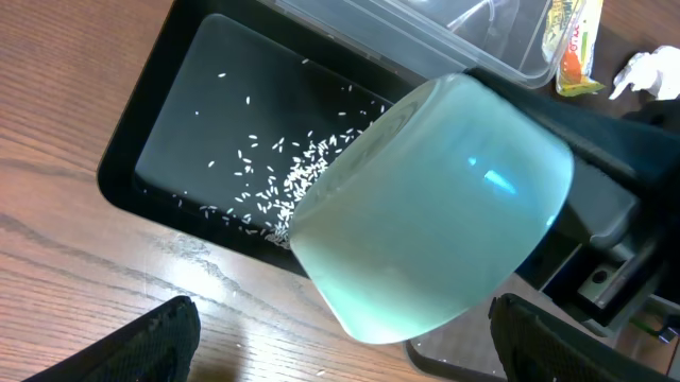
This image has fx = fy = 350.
In this image, the black tray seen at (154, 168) sits on the gripper's left.
The black tray lies ahead of the gripper tips, along the gripper axis, by 20 cm.
